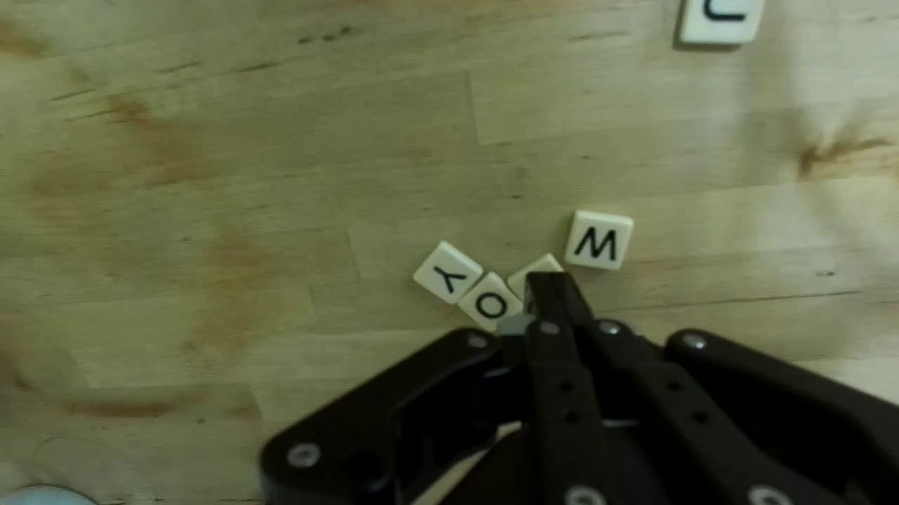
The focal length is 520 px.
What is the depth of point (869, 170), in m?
0.15
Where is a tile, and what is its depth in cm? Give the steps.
Location: (600, 230)
Edges: (569, 234), (627, 246)
Size in pixels = √((627 − 569)² + (246 − 234)²) = 59 px
True size ≈ 2.0 cm
Distance from the camera = focal length × true size / size in pixels = 520 × 2.0 / 59 = 17.6 cm
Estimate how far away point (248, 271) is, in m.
0.20
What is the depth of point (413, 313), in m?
0.20
